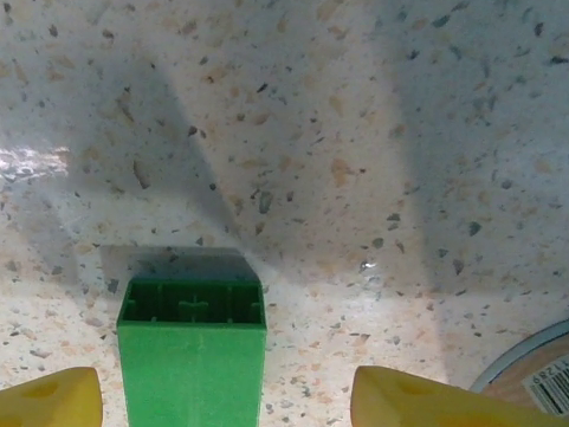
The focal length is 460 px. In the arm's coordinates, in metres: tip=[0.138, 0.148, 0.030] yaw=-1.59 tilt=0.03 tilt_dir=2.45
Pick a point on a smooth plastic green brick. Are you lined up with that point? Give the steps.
Smooth plastic green brick: at (192, 374)
Going straight down, the gripper lands at: (226, 363)
Error right in the picture ≈ -0.008 m
Error up in the picture ≈ -0.003 m
Picture right, in the arm's axes = (cos(yaw), sin(yaw)) = (cos(-1.59), sin(-1.59)) = (-0.019, -1.000)
Picture up, in the arm's axes = (-sin(yaw), cos(yaw)) = (1.000, -0.019)
Move = error right × picture right + error up × picture up = -0.008 × (-0.019, -1.000) + (-0.003) × (1.000, -0.019) = (-0.003, 0.008) m
Goal = tip + move = (0.138, 0.148) + (-0.003, 0.008) = (0.135, 0.156) m
Distance to move = √((-0.003)² + 0.008²) = 0.009 m
Lined up (within 0.02 m)? 0.009 < 0.02, so yes
